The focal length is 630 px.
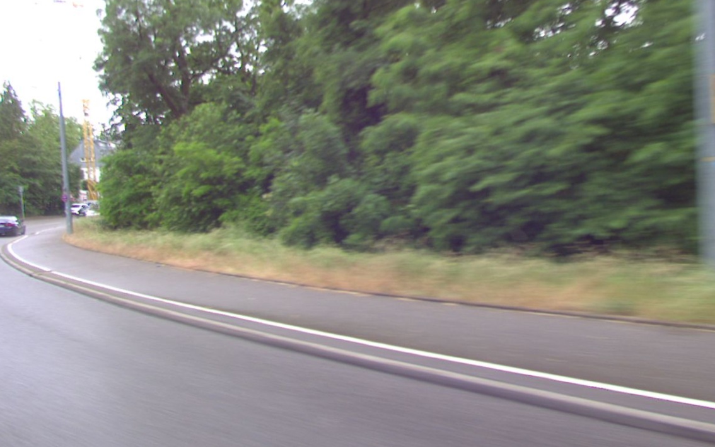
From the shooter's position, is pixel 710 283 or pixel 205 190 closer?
pixel 710 283

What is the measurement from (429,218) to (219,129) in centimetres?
1440

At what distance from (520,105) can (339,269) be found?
5.01 meters

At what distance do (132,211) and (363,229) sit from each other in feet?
76.6

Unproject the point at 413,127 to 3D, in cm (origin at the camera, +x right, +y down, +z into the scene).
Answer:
(131, -215, 1452)

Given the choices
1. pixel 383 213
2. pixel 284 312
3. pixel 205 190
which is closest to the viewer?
pixel 284 312

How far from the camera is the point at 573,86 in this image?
11.6m

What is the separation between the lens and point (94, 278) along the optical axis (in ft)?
53.6

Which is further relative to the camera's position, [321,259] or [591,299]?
[321,259]

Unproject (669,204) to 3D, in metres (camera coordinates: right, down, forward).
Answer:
(5.11, -0.30, 10.18)

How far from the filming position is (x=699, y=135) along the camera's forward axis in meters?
8.81

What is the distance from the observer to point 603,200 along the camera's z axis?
408 inches

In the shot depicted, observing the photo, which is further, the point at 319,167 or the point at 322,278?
the point at 319,167

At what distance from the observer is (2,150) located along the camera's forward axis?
255 feet

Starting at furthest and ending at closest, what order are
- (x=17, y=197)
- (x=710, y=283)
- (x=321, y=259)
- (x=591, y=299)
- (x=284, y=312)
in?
(x=17, y=197)
(x=321, y=259)
(x=284, y=312)
(x=591, y=299)
(x=710, y=283)

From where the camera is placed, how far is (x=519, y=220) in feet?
38.0

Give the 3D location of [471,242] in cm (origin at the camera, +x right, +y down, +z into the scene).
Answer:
(262, 42, 1435)

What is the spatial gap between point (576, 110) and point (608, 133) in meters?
0.86

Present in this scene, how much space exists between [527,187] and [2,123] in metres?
84.9

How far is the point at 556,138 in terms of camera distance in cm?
1106

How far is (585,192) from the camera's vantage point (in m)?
11.3

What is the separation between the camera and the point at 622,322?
7.47m

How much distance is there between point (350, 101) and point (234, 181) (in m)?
8.73
